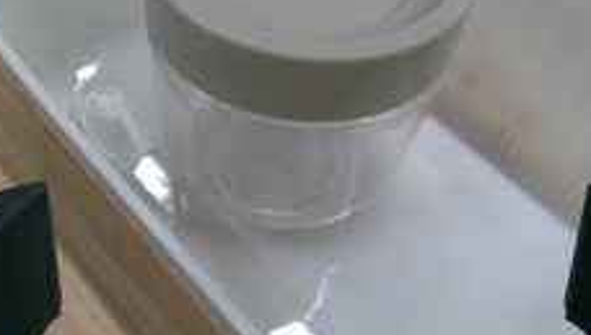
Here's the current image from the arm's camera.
**The spot at (250, 141) closer than the spot at (154, 292)?**
Yes

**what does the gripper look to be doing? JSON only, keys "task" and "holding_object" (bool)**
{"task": "positioned over a lidded jar, possibly to pick it up", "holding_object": false}

**What's the range from the camera to the beige screw lid @ (301, 45)? No need to be exact. Say it as you would aloud.**
Four inches

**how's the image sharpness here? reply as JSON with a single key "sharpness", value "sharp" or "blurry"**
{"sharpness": "blurry"}

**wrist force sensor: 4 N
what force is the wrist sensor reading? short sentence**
The wrist force sensor reads 4 N.

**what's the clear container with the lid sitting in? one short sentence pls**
It's sitting in a white tray.

**How far off is the spot at (247, 164) from whoever took this picture? No need to be exact. Say it as you would aloud.**
Six inches

**In this picture, how far from the camera is the spot at (42, 42)? No need to be exact. Say it as you would aloud.**
Eight inches

